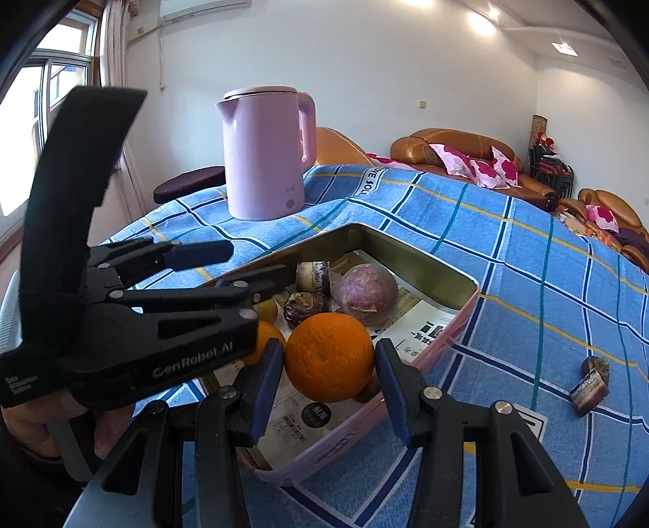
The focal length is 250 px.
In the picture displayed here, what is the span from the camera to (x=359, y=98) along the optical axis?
6.099 ft

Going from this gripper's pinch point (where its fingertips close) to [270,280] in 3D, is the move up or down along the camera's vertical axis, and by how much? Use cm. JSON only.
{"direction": "up", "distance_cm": 3.6}

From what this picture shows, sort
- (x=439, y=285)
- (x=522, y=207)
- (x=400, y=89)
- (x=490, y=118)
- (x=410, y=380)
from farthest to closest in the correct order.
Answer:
(x=490, y=118)
(x=400, y=89)
(x=522, y=207)
(x=439, y=285)
(x=410, y=380)

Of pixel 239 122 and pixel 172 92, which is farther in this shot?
pixel 172 92

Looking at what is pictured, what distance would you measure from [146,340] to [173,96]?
233.1 cm

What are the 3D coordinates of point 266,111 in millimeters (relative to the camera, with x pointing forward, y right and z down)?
(287, -86, -239)

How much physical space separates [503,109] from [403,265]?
380.1cm

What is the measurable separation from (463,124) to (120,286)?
10.829 ft

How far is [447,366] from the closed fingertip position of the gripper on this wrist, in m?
0.102

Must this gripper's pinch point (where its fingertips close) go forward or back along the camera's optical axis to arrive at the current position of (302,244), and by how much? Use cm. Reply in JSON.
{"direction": "forward", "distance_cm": 9.7}

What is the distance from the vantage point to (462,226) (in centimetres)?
30.8

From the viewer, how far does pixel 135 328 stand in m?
0.065

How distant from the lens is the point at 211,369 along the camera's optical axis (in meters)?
0.083

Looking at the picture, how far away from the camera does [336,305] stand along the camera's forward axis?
220 mm

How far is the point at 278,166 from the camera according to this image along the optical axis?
34.7 centimetres

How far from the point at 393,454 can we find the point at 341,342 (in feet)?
0.273

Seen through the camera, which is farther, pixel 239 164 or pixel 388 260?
pixel 239 164

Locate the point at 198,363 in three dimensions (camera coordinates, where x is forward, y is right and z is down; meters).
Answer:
(0.077, -0.046, 0.030)

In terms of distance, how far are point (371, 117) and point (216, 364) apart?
99.65 inches

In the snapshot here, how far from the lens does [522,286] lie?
0.227 metres

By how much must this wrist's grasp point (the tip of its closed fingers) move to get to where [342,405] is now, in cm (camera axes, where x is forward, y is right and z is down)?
(1.8, 0.9, 4.5)

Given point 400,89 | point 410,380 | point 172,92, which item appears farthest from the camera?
point 400,89

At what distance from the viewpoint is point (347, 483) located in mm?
106

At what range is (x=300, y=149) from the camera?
0.375m

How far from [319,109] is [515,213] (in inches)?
84.19

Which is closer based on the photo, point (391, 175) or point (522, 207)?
point (522, 207)

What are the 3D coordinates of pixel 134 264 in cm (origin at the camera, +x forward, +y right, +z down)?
(11.5, -11.5, -0.9)
